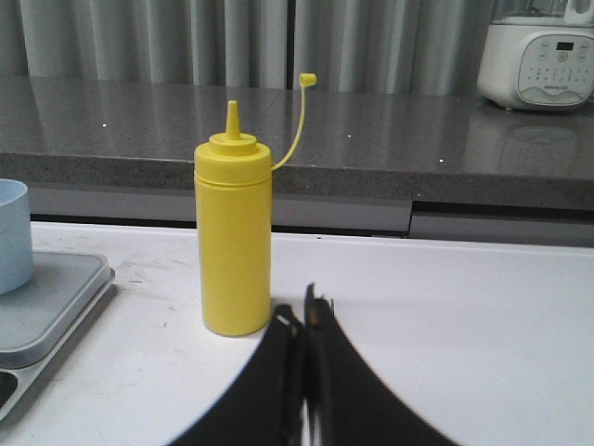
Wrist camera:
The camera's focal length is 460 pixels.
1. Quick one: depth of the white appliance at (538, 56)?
The white appliance at (538, 56) has a depth from the camera of 88.2 centimeters.
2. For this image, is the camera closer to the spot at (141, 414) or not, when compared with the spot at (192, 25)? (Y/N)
Y.
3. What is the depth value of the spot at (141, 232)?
The depth of the spot at (141, 232) is 59.3 centimeters.
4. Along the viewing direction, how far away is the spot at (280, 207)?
Relative to the camera, the spot at (280, 207) sits at a depth of 59.8 centimeters.
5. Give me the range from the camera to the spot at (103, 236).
The camera sees the spot at (103, 236) at a depth of 58.1 centimeters.
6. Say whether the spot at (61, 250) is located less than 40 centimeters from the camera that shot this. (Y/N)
N.
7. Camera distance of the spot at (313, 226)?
The spot at (313, 226) appears at a camera distance of 61.0 centimeters.
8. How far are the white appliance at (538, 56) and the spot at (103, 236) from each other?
The 3D distance between the white appliance at (538, 56) and the spot at (103, 236) comes to 83.7 centimeters.
